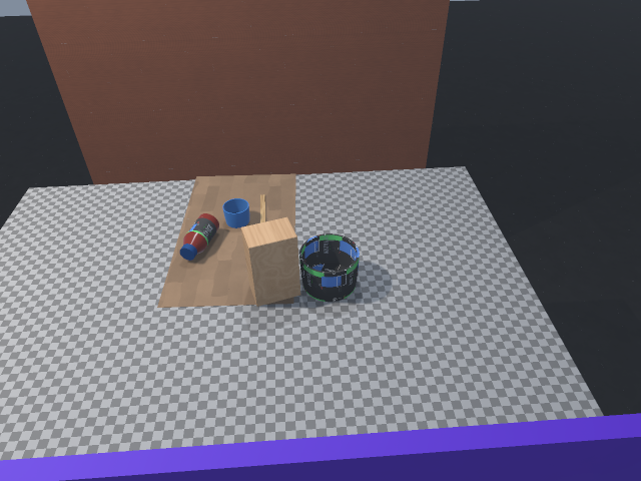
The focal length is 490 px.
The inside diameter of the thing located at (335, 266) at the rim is 9.5 cm.
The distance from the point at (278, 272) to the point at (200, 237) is 20.4 cm.
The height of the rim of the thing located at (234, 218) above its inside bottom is 3.2 cm.
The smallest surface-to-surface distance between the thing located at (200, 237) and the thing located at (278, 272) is 12.1 cm.
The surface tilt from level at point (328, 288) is 87 degrees.
